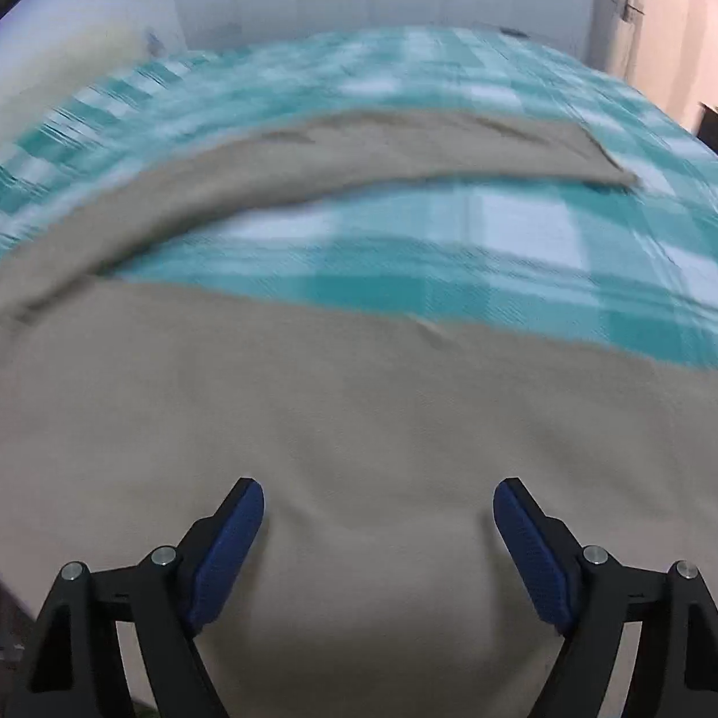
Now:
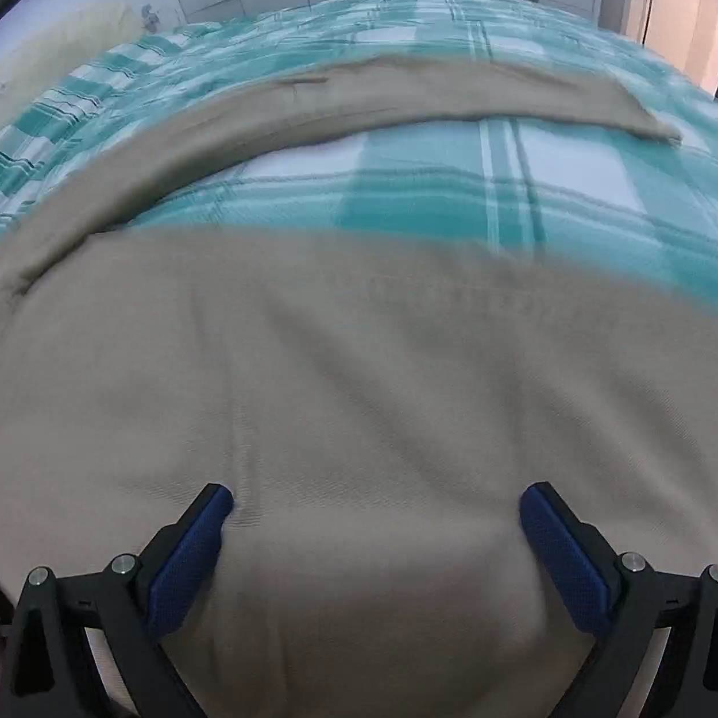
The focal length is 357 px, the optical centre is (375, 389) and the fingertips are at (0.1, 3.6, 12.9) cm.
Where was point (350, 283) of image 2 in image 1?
[321, 347]
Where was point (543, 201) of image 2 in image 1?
[497, 267]
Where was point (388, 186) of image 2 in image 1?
[357, 257]
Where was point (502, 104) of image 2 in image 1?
[469, 163]
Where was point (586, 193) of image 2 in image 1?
[538, 257]
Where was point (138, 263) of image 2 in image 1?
[133, 312]
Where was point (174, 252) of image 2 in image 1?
[165, 306]
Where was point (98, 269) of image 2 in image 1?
[97, 310]
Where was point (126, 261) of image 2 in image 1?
[122, 307]
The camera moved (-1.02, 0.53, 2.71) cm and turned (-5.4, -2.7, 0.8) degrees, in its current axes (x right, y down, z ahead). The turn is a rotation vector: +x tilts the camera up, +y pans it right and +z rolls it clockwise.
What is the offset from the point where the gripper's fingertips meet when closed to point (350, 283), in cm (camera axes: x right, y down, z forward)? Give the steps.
In image 1: (321, 347)
Lens distortion: too large to triangulate
Depth by eye ≈ 13.0 cm
Right of the camera = (x − centre x) × depth / focal length = (350 − 375) × 13.0 / 357 = -0.9 cm
Down from the camera = (y − centre y) × depth / focal length = (283 − 389) × 13.0 / 357 = -3.9 cm
From the fingertips = (right, down, depth) − fingertips = (-0.9, -3.9, 13.0) − (0.1, 3.6, 12.9) = (-1.0, -7.5, 0.1) cm
Between the fingers? no
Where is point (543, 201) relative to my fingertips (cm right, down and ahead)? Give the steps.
In image 1: (497, 267)
Lens distortion: too large to triangulate
Depth by eye ≈ 14.1 cm
Right of the camera ≈ 8.1 cm
Down from the camera ≈ -9.1 cm
From the fingertips = (right, down, depth) − fingertips = (8.1, -9.1, 14.1) − (0.1, 3.6, 12.9) = (8.0, -12.7, 1.2) cm
Between the fingers? no
